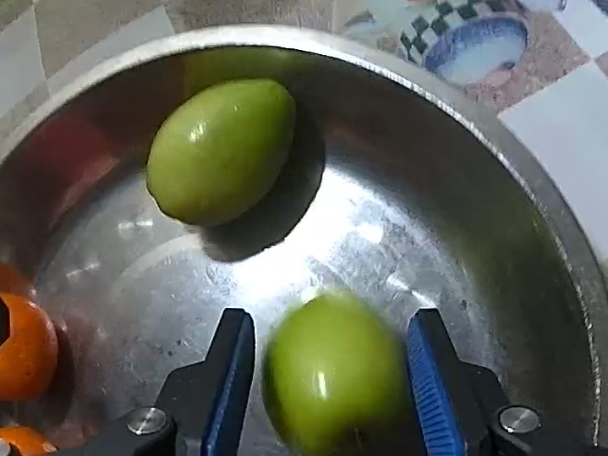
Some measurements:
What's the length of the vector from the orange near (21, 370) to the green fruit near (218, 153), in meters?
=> 0.103 meters
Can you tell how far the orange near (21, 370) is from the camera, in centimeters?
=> I'd estimate 14.9 centimeters.
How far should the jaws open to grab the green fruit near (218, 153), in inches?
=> Approximately 1.6 inches.
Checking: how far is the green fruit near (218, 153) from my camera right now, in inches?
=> Estimated at 6.1 inches.
